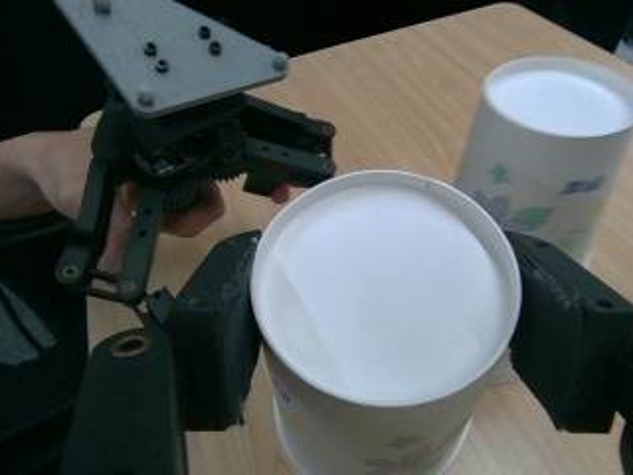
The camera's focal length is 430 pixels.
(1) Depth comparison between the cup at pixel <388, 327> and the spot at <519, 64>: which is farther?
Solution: spot at <519, 64>
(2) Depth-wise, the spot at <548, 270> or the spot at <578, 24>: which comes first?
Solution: spot at <548, 270>
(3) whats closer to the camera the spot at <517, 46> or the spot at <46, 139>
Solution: spot at <46, 139>
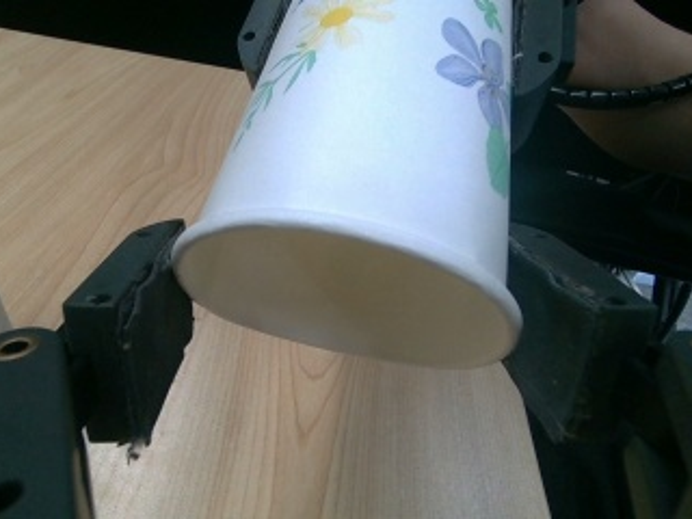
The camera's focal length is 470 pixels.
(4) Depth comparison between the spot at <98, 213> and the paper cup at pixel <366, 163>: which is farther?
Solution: spot at <98, 213>
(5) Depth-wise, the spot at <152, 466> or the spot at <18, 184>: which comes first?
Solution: spot at <152, 466>
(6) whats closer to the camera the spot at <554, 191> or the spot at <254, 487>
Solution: spot at <254, 487>
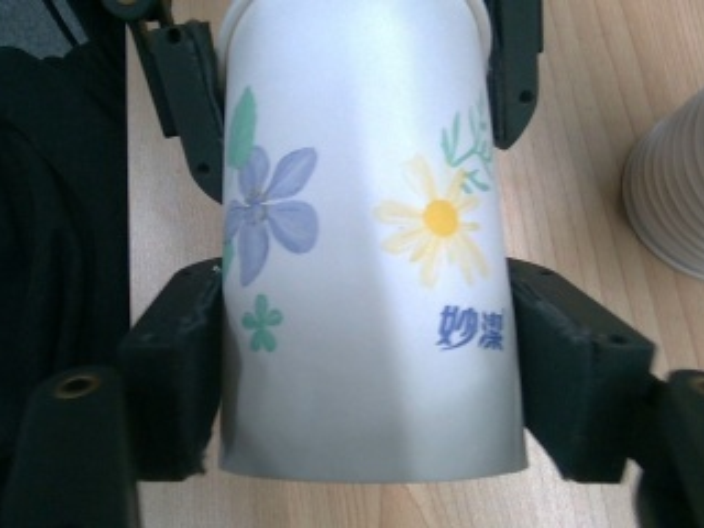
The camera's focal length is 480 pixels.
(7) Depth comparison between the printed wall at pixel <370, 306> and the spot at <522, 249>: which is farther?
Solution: spot at <522, 249>
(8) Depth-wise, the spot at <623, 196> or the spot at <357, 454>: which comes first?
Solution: spot at <357, 454>
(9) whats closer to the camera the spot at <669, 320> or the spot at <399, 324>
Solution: spot at <399, 324>
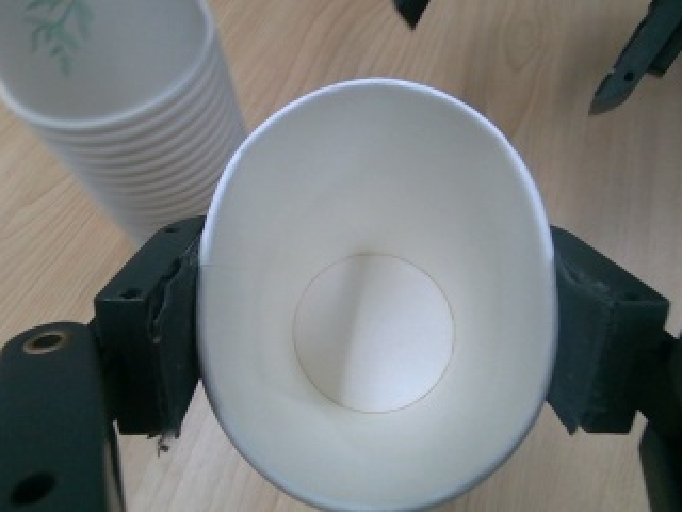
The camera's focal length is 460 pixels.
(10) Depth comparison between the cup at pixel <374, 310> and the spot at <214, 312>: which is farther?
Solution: cup at pixel <374, 310>
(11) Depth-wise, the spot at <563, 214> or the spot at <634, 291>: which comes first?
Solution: spot at <634, 291>
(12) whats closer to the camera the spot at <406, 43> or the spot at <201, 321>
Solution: spot at <201, 321>
